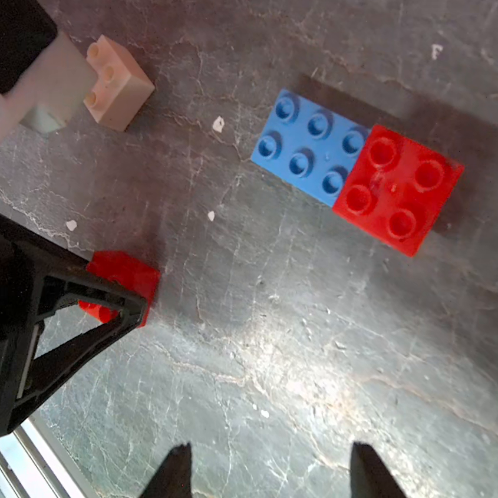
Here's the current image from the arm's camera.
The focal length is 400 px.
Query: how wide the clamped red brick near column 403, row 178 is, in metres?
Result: 0.031 metres
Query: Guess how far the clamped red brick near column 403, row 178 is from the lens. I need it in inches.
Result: 5.1 inches
